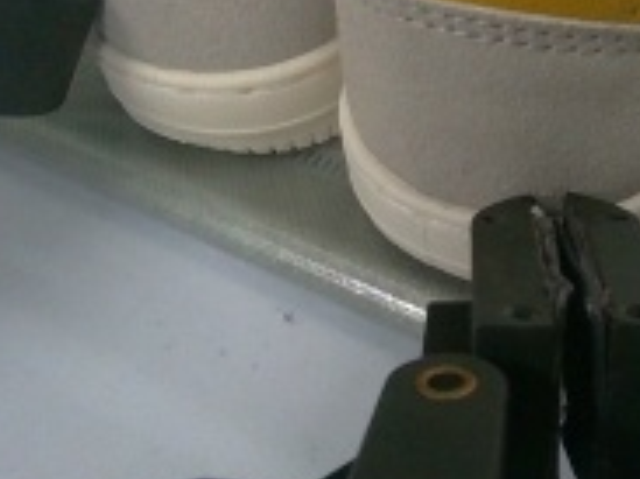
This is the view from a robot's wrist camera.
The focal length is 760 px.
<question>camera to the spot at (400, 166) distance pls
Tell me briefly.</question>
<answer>The camera sees the spot at (400, 166) at a depth of 9.9 cm.</answer>
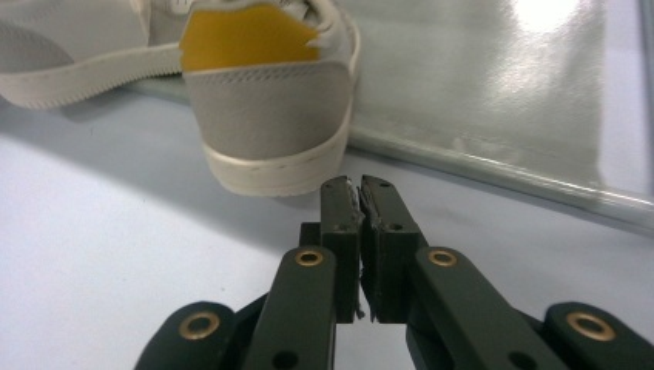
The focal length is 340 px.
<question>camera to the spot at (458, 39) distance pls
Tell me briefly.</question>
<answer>The camera sees the spot at (458, 39) at a depth of 21.2 cm.</answer>
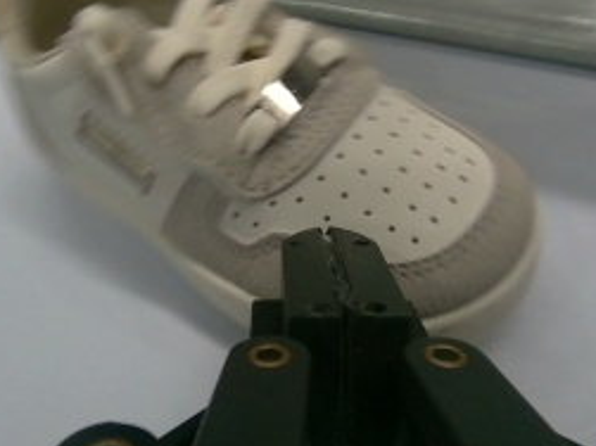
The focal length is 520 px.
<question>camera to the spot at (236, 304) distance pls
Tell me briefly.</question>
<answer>The camera sees the spot at (236, 304) at a depth of 11.3 cm.</answer>
